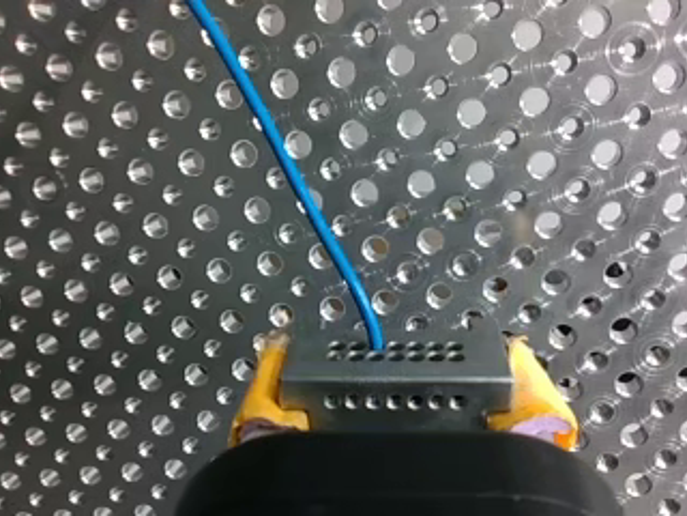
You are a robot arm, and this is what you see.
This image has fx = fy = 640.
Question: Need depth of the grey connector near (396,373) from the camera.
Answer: 11.7 centimetres or so.

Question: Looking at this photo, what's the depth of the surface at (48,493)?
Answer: About 28.9 centimetres.

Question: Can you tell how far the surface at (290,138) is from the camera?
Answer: Somewhere near 22.5 centimetres.

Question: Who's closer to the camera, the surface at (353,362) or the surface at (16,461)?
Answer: The surface at (353,362) is closer to the camera.

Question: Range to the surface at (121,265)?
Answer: It's roughly 25.2 centimetres from the lens.

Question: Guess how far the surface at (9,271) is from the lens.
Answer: I'd estimate 26.6 centimetres.

